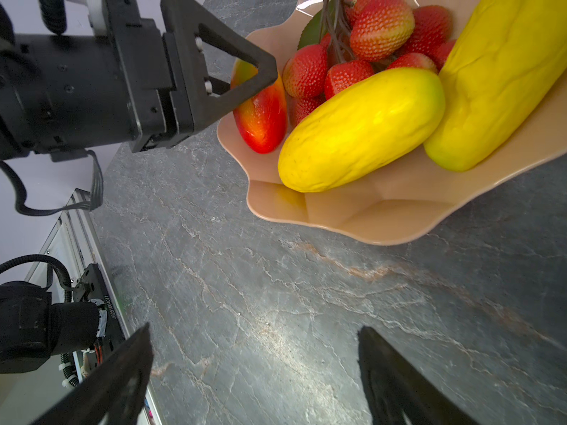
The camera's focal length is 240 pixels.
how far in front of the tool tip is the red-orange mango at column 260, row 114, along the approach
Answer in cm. 15.5
